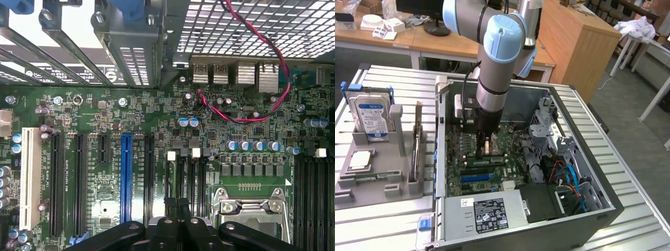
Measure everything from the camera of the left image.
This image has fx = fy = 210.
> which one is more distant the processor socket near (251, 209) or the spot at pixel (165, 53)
The processor socket near (251, 209)
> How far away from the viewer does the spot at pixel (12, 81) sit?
17.3cm
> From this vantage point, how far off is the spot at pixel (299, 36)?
12.5cm
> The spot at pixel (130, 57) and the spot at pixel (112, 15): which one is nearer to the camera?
The spot at pixel (112, 15)
